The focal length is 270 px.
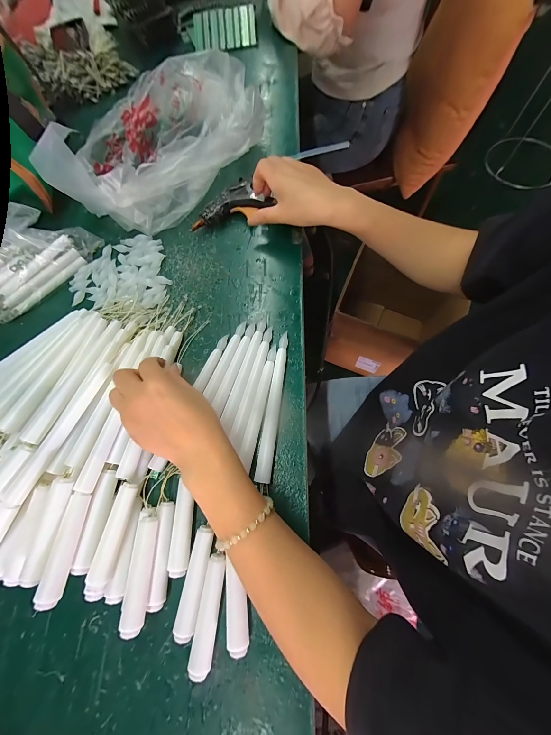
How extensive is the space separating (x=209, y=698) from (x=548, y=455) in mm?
338

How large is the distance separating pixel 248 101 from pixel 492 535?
0.58 meters

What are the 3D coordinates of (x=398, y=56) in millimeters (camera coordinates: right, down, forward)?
(307, -775, 668)

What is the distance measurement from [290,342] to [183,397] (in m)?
0.15

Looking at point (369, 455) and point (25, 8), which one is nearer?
point (369, 455)

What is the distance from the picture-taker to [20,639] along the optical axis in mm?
258

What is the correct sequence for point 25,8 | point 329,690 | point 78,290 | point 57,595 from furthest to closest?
point 25,8, point 78,290, point 57,595, point 329,690

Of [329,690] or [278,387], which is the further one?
[278,387]

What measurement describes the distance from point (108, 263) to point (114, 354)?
0.17 metres

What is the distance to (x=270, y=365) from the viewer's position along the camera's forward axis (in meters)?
0.32

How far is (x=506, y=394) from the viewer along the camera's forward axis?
0.726 ft

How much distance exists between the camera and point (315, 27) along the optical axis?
0.49 meters

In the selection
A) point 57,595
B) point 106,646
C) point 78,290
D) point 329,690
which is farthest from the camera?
point 78,290

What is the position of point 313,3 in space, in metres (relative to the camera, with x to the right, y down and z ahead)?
(0.065, -0.625, 0.459)

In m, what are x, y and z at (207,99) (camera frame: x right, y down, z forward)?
(-0.111, -0.436, 0.436)

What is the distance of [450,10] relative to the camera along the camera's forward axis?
1.955 ft

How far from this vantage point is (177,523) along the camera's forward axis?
27.1 centimetres

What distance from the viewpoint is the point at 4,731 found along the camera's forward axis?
0.786 ft

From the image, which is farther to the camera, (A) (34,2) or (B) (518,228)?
(A) (34,2)

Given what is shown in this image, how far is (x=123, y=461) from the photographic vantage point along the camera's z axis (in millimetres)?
276

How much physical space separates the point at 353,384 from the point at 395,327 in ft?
0.91

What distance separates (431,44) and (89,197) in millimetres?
892

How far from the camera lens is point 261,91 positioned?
0.50 m
